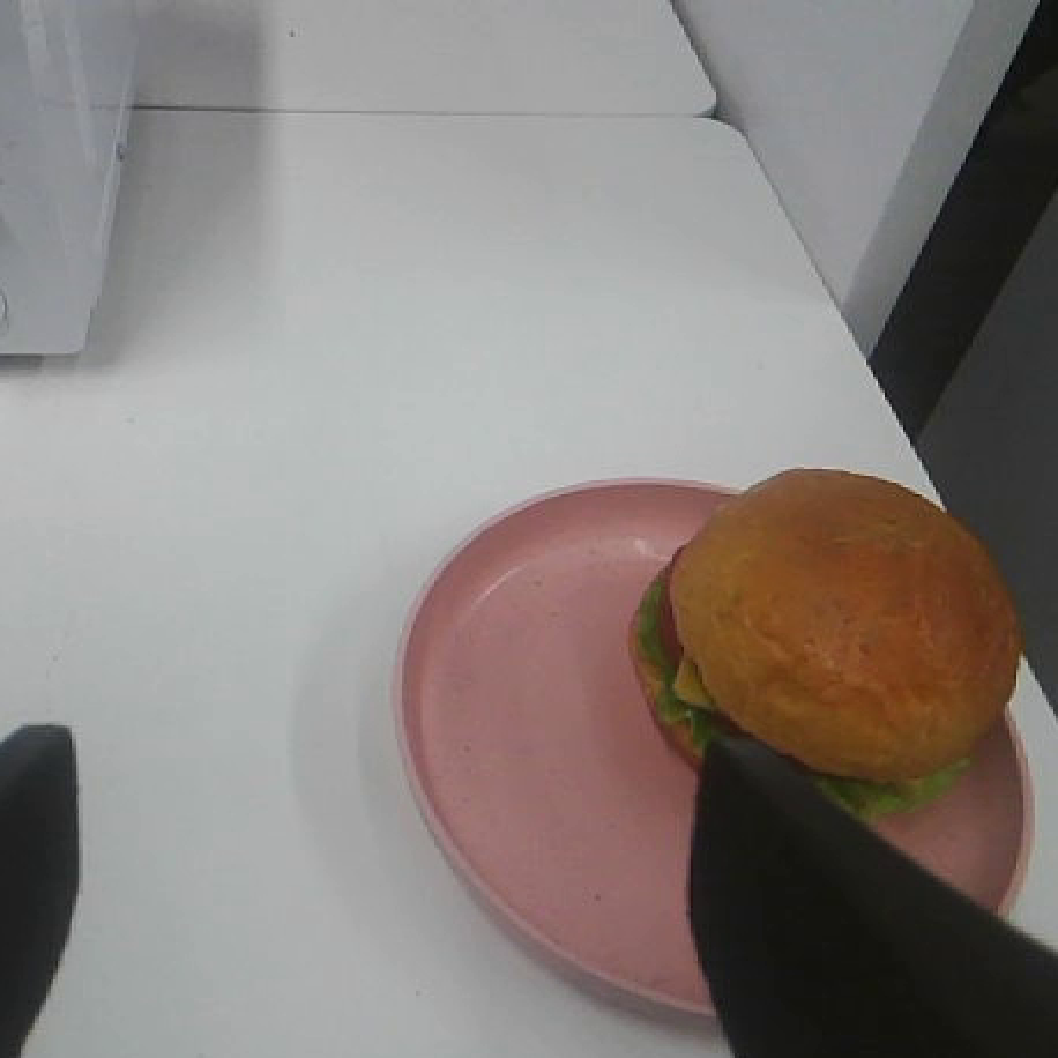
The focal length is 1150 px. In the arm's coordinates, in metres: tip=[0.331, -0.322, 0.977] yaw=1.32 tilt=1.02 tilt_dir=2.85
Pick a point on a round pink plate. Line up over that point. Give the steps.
Round pink plate: at (525, 740)
Going straight down, the gripper lands: below the image
Offset right in the image ≈ 0.067 m
Offset up in the image ≈ 0.134 m
Image right, in the arm's axes = (cos(yaw), sin(yaw)) = (cos(1.32), sin(1.32)) = (0.248, 0.969)
Image up, in the arm's axes = (-sin(yaw), cos(yaw)) = (-0.969, 0.248)
Move = offset right × image right + offset up × image up = 0.067 × (0.248, 0.969) + 0.134 × (-0.969, 0.248) = (-0.113, 0.098) m
Target = tip + move = (0.331, -0.322) + (-0.113, 0.098) = (0.218, -0.224) m
Length of the move = √((-0.113)² + 0.098²) = 0.150 m
Lined up already (within 0.02 m)? 0.150 ≥ 0.02, so no
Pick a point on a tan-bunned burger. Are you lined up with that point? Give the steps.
Tan-bunned burger: at (842, 620)
Going straight down, the gripper lands: below the image
Offset right in the image ≈ 0.140 m
Offset up in the image ≈ 0.126 m
Image right, in the arm's axes = (cos(yaw), sin(yaw)) = (cos(1.32), sin(1.32)) = (0.248, 0.969)
Image up, in the arm's axes = (-sin(yaw), cos(yaw)) = (-0.969, 0.248)
Move = offset right × image right + offset up × image up = 0.140 × (0.248, 0.969) + 0.126 × (-0.969, 0.248) = (-0.087, 0.167) m
Target = tip + move = (0.331, -0.322) + (-0.087, 0.167) = (0.244, -0.155) m
Length of the move = √((-0.087)² + 0.167²) = 0.188 m
Lined up (within 0.02 m)? 0.188 ≥ 0.02, so no
